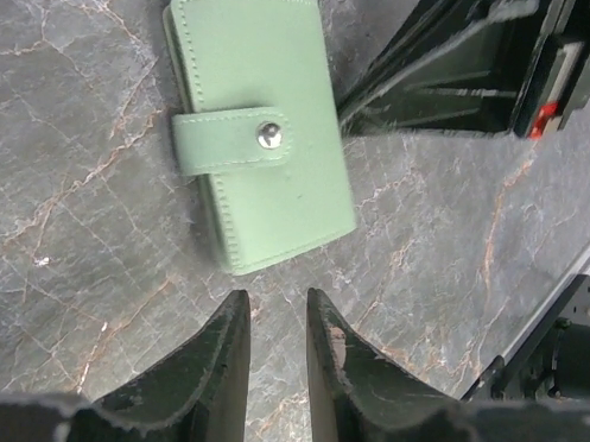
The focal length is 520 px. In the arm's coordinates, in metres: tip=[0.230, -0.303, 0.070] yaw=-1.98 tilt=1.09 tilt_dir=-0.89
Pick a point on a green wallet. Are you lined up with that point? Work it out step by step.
Green wallet: at (255, 126)
Where the gripper would land, going straight down: (172, 290)
Gap right in the image ≈ 0.021 m
Gap up in the image ≈ 0.060 m
Image right, in the arm's axes = (cos(yaw), sin(yaw)) = (cos(-1.98), sin(-1.98)) = (-0.398, -0.917)
Image up, in the arm's axes = (-sin(yaw), cos(yaw)) = (0.917, -0.398)
Move = gap right × image right + gap up × image up = 0.021 × (-0.398, -0.917) + 0.060 × (0.917, -0.398) = (0.047, -0.043) m
Target = tip + move = (0.230, -0.303) + (0.047, -0.043) = (0.277, -0.346) m
Distance to move = √(0.047² + (-0.043)²) = 0.064 m
Lined up (within 0.02 m)? 0.064 ≥ 0.02, so no
